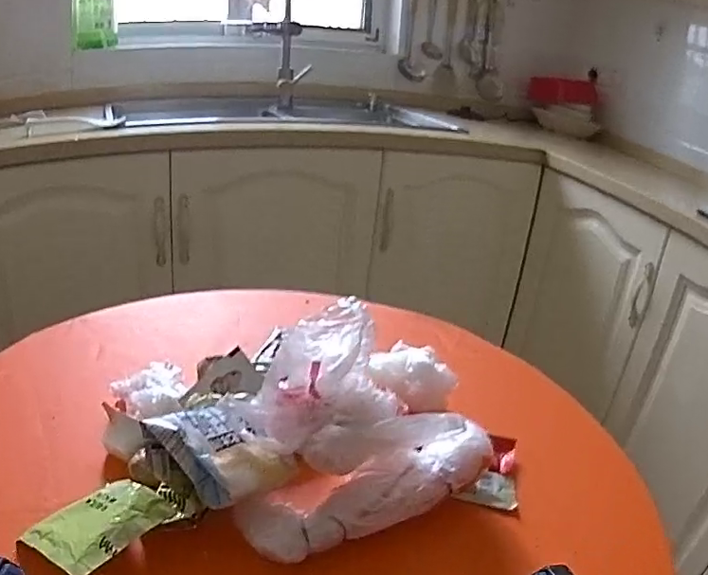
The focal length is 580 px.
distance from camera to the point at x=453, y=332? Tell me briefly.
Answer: Somewhere near 589mm.
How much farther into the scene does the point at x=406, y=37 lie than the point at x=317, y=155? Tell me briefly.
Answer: The gap is 523mm.
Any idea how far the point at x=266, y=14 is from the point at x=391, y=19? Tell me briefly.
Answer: Somewhere around 405mm.
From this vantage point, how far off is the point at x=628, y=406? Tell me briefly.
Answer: I'd say 1125mm.
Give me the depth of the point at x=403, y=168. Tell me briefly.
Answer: Close to 1193mm.
